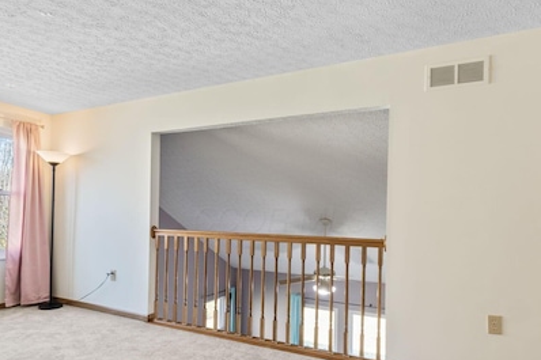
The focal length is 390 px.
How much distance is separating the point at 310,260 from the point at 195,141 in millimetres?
2924

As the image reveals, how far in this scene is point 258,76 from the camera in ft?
10.5

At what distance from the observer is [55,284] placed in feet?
14.2

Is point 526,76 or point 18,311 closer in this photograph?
point 526,76

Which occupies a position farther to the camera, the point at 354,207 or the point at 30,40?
the point at 354,207

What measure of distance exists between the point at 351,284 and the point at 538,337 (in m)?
4.61

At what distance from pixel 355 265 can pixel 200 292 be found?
2.85m

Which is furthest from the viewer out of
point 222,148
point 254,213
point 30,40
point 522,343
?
point 254,213

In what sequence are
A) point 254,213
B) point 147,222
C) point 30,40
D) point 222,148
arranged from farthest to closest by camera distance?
point 254,213
point 222,148
point 147,222
point 30,40

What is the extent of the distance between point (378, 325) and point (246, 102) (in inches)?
80.4

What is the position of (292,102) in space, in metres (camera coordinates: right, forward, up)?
(0.18, 3.07, 0.59)

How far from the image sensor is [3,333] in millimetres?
3185

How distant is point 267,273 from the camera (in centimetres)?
717

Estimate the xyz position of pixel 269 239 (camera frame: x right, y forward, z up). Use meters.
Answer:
(0.00, 3.18, -0.50)

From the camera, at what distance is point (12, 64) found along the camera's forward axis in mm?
3016

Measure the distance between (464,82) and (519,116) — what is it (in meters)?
0.39

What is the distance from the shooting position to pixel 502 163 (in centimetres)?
232

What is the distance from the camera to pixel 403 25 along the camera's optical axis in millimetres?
2302

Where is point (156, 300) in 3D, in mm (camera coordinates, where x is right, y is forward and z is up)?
(-1103, 3711, -1187)

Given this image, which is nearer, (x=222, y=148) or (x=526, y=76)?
(x=526, y=76)

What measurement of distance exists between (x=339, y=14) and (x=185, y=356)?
96.3 inches

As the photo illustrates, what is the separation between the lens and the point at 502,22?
2.23 meters

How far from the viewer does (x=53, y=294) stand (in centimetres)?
434
